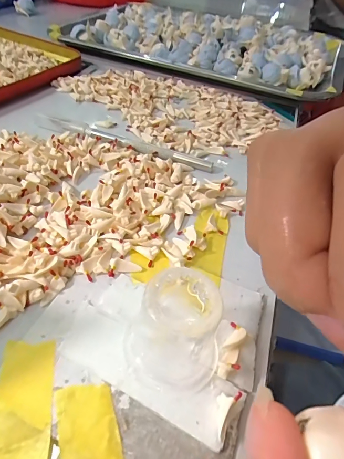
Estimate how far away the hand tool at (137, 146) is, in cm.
25.5
